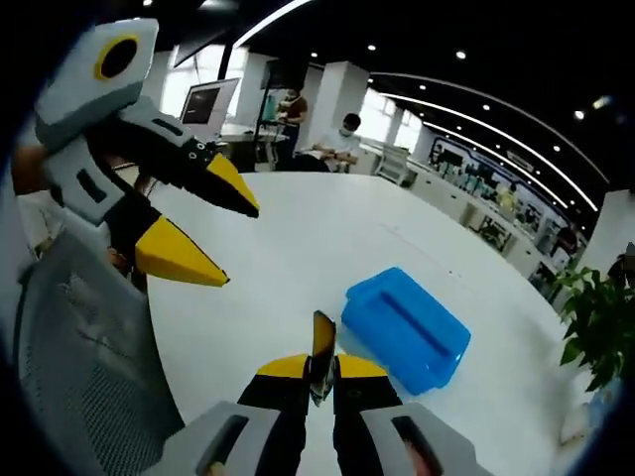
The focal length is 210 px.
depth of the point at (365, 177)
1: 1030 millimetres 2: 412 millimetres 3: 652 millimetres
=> 1
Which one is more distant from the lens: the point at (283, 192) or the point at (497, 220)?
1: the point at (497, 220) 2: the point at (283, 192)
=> 1
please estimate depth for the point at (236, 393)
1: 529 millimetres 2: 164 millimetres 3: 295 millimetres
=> 2
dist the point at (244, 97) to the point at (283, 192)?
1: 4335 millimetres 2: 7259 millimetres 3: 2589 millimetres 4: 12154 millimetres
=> 1
